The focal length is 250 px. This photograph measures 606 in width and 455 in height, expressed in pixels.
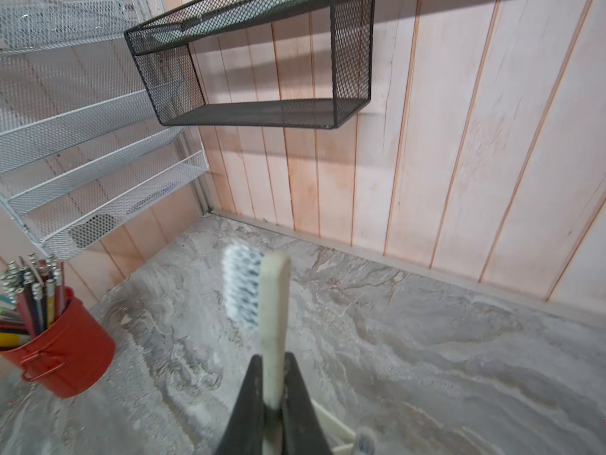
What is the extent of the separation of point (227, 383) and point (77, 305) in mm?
234

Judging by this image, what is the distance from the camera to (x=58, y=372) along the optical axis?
308mm

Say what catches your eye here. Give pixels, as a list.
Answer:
- cream toothbrush (273,307)

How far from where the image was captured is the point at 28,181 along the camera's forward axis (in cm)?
34.6

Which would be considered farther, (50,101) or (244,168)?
(244,168)

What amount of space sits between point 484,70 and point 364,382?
0.374 metres

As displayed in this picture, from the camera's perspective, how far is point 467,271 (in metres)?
0.449

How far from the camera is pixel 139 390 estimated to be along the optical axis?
0.337m

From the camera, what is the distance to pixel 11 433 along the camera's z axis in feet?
0.992

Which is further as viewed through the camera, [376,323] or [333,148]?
[333,148]

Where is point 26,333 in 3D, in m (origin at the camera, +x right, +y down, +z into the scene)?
(-0.371, 0.133, 0.300)

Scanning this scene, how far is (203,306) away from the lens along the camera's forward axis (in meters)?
0.436

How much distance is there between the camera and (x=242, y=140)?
55.9 cm

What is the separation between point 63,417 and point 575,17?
726 mm

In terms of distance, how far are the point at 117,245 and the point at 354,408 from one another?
1.744ft

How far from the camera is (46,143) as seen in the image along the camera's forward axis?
34.1 centimetres

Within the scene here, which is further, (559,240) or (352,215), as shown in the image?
(352,215)

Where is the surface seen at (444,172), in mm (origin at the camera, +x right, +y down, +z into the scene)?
(201, -75, 392)
